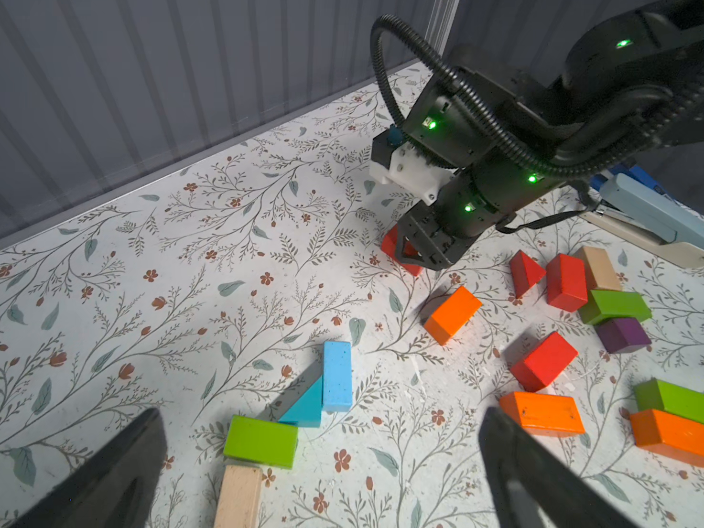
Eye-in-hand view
Horizontally, the tan block seen at (239, 496) is offset from the gripper to the left.
The fingertips will meet the green block seen at (262, 441) after a gripper-frame move of 50mm to the left, 179mm down and 110mm forward.
I need to move sideways to line up with the blue block seen at (337, 373), and the move is 17mm to the right.
The gap between the jaw tips and the teal wedge seen at (307, 404) is about 219mm.
Per the wrist feed, pointing the jaws at the tan block seen at (239, 496) needs a move down.
Measured along the approach axis, the fingertips are short of the tan block seen at (239, 496) by 78mm.
The fingertips would come level with the blue block seen at (337, 373) after a forward move of 162mm.
